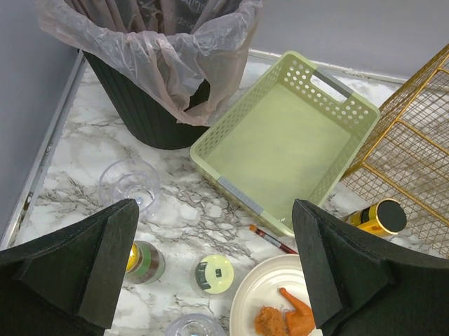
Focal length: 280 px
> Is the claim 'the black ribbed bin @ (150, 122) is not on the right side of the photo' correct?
yes
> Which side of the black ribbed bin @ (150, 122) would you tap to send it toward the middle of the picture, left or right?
left
